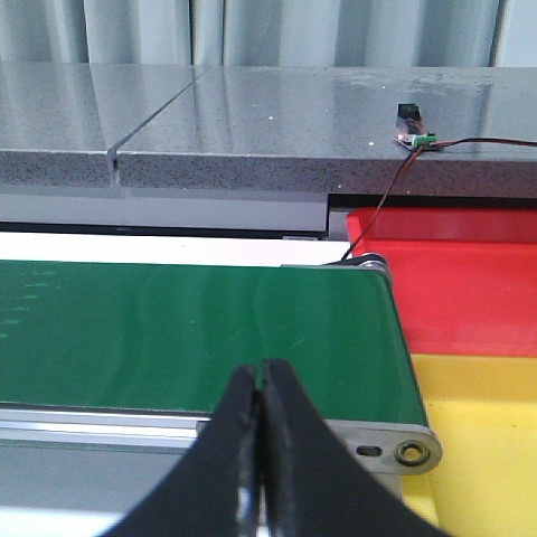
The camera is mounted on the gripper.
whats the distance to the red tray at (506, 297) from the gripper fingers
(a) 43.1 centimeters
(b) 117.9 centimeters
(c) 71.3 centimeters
a
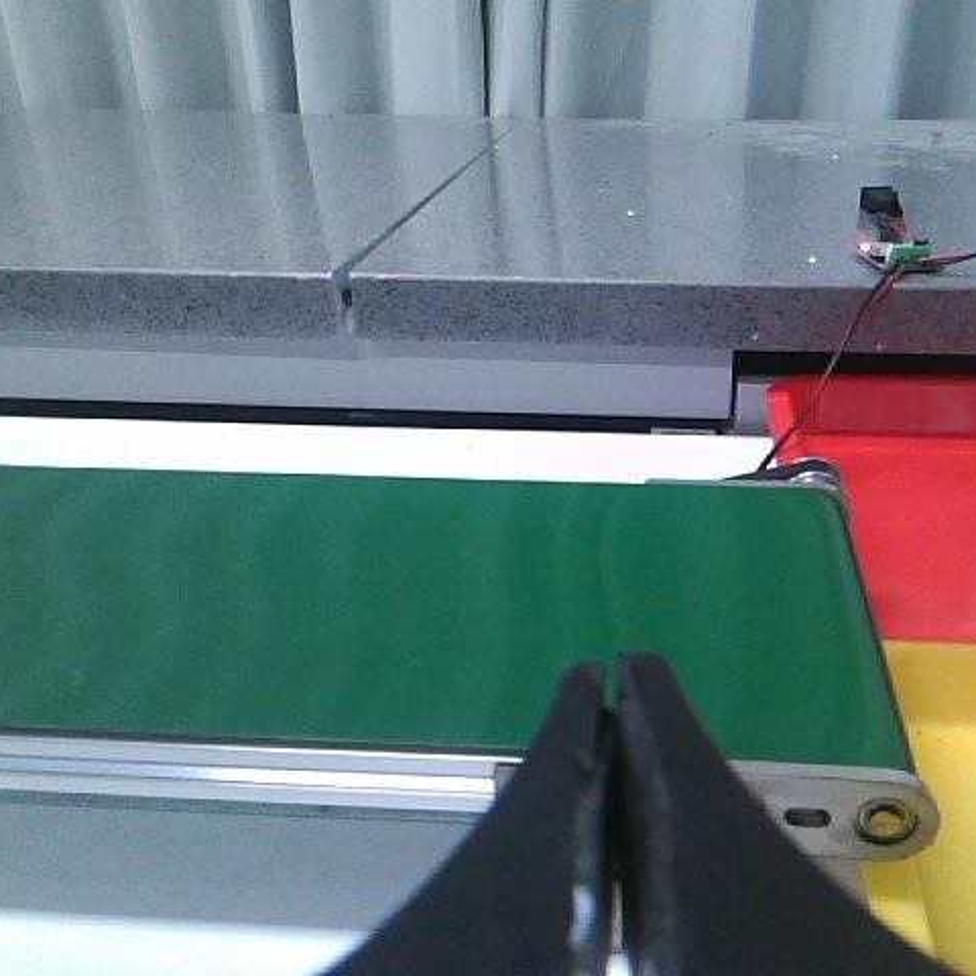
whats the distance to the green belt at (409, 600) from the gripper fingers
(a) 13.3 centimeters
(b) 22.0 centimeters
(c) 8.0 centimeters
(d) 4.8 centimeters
b
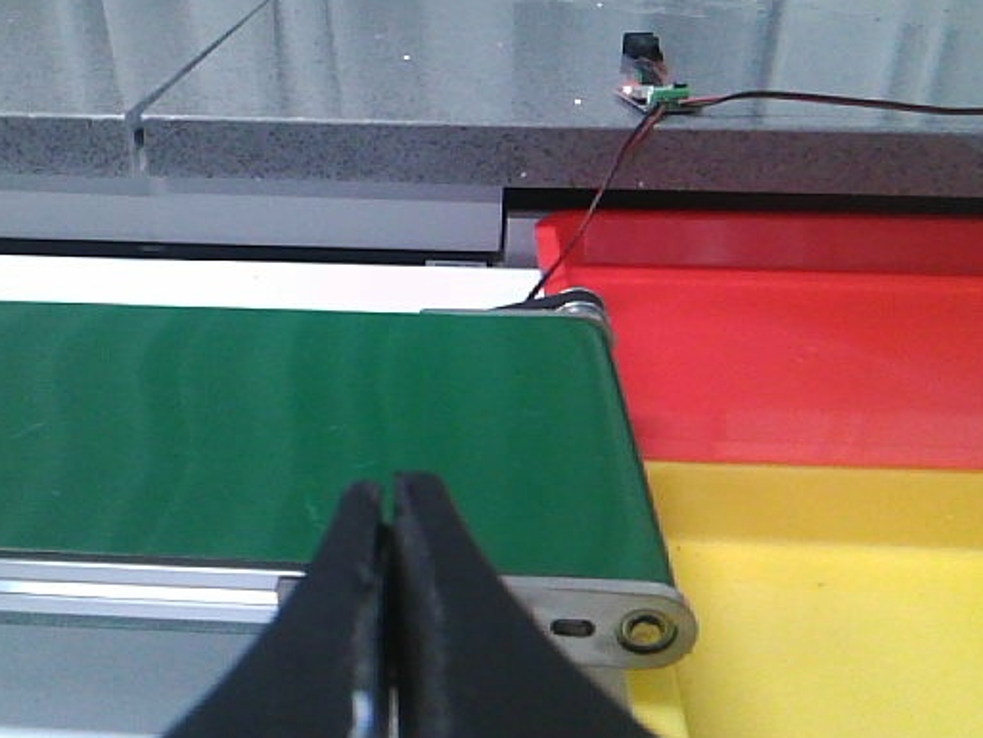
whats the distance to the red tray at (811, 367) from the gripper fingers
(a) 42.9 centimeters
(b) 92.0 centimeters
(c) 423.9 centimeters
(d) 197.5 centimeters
a
